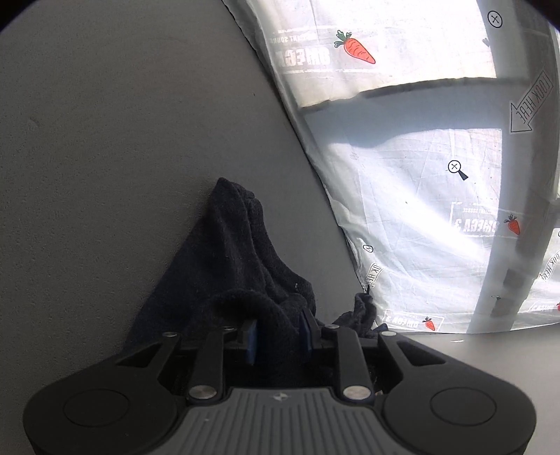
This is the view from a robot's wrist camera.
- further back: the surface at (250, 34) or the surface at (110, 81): The surface at (250, 34)
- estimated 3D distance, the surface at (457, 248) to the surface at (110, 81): 68.3 centimeters
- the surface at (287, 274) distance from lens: 30.0 centimeters
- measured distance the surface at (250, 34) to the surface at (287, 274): 36.0 centimeters
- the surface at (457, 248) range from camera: 51.8 centimeters
